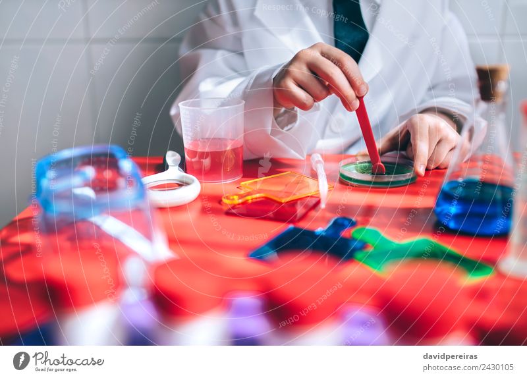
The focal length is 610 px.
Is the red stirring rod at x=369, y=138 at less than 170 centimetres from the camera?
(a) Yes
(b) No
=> a
